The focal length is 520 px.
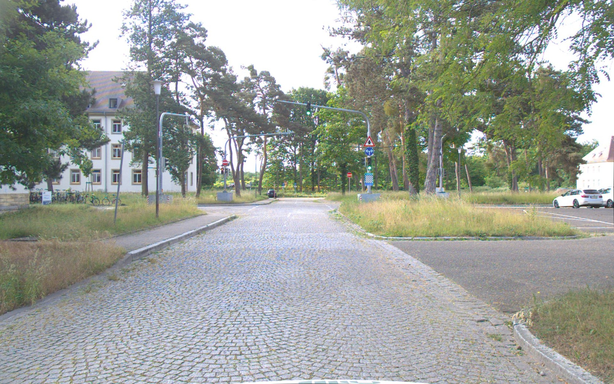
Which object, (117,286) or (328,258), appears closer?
(117,286)

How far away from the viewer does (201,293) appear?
7.60 metres

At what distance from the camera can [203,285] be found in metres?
8.08

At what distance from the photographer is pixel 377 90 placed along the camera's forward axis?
34.4m

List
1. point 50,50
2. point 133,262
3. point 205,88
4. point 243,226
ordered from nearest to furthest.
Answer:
point 50,50
point 133,262
point 243,226
point 205,88

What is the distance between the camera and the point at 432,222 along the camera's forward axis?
17.9 m

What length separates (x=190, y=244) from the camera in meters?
14.5

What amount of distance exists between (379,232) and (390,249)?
4.27 m

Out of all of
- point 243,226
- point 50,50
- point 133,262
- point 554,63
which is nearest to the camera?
point 554,63

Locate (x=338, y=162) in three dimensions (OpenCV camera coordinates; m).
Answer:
(3.19, -3.06, 62.85)

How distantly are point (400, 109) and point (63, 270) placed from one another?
33266mm

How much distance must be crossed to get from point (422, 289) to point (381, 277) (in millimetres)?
945

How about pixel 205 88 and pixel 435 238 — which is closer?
pixel 435 238

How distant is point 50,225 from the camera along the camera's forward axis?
1483 centimetres

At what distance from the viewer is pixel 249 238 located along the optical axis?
1575cm

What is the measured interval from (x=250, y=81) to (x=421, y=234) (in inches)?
2535

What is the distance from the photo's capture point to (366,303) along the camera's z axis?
6933mm

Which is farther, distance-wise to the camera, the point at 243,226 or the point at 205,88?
the point at 205,88

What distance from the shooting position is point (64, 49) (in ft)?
29.6

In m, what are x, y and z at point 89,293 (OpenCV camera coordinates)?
(-3.48, 1.55, 8.06)

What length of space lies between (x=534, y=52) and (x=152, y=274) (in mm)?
7163

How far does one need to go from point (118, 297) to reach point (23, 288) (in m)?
1.40

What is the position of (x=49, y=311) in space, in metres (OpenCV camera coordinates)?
(-3.54, 1.57, 6.95)
